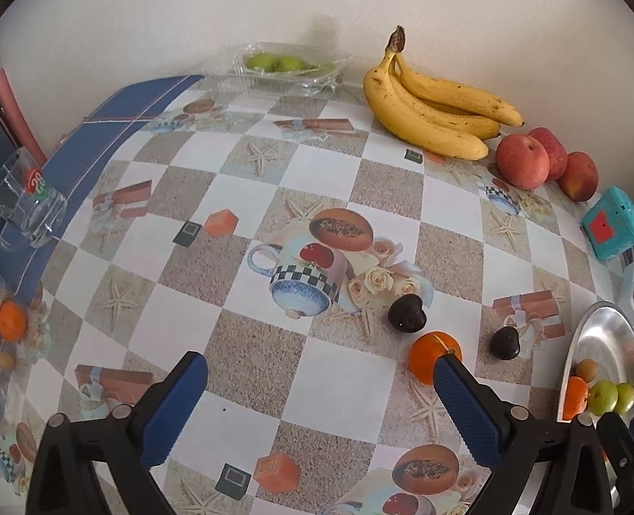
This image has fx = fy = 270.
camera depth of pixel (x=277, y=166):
25.9 centimetres
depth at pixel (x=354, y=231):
22.6 centimetres
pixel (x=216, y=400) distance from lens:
15.9 centimetres
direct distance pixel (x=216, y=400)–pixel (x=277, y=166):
21.5 centimetres
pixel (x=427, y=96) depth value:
28.0 centimetres
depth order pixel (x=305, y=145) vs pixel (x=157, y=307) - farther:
pixel (x=305, y=145)
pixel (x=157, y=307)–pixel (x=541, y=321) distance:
34.0 centimetres
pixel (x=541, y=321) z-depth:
18.8 centimetres
